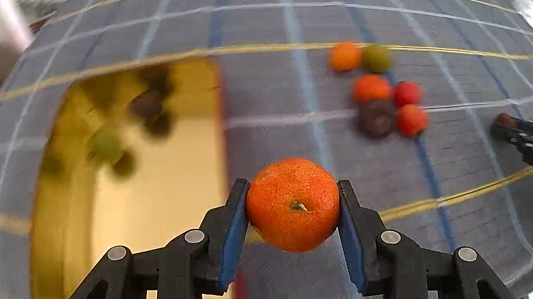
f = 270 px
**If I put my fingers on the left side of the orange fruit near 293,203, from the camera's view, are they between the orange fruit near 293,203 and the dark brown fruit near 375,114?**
no

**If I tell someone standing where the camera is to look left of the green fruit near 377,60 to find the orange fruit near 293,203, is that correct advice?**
yes

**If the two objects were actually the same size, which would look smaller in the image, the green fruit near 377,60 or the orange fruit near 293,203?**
the green fruit

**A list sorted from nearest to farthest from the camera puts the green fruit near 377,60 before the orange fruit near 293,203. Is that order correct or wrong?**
wrong

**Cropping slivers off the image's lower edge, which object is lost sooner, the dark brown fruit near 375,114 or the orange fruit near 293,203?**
the orange fruit

